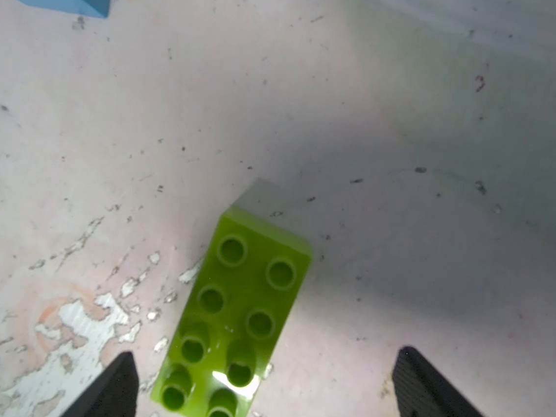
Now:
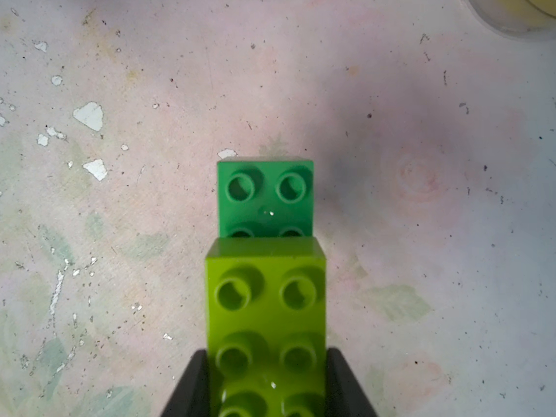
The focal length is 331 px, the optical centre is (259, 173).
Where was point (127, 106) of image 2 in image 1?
out of view
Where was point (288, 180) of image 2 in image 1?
moved
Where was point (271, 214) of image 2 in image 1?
moved
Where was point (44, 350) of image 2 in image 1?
out of view
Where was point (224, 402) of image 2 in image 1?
moved
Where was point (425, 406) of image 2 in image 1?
out of view
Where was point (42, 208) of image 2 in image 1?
out of view
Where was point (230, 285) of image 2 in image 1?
moved
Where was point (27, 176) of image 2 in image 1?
out of view
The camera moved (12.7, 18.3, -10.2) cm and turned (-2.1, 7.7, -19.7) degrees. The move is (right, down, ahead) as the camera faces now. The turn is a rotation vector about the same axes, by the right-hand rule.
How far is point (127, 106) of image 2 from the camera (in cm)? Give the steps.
Same point in image 1: out of view, so can't triangulate
Depth ≈ 24.0 cm
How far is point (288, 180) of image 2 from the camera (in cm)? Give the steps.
Same point in image 1: it moved, so can't triangulate
Depth ≈ 10.1 cm
